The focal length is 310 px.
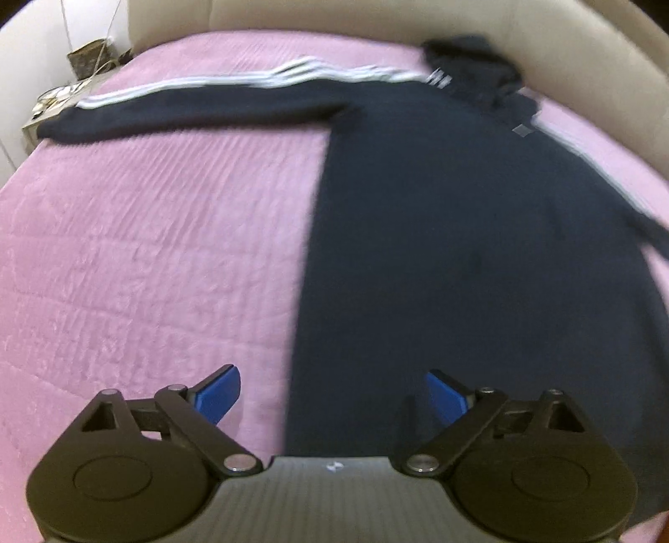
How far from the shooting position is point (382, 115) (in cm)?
32.0

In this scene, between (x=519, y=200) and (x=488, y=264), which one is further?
(x=519, y=200)

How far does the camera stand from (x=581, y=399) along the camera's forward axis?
17.0 cm

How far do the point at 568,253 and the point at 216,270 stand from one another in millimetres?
319

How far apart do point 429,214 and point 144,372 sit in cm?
24.1

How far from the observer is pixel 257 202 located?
24.0 cm

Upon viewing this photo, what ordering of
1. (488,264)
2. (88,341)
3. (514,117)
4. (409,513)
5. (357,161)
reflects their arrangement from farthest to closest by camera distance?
(514,117), (357,161), (488,264), (88,341), (409,513)

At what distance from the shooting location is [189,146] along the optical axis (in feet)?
0.90

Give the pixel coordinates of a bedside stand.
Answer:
(45, 112)

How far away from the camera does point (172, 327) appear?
0.596ft

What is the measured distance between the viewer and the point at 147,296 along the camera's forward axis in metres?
0.19

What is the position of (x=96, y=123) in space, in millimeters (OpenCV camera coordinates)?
(-327, -233, 285)

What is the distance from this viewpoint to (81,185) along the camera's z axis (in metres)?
0.24

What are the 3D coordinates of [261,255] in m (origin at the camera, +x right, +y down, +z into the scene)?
(-0.051, -0.026, 0.216)

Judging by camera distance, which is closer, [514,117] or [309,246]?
[309,246]

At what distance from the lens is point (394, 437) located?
15.8 centimetres

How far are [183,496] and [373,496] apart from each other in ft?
0.12

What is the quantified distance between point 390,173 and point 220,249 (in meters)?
0.16
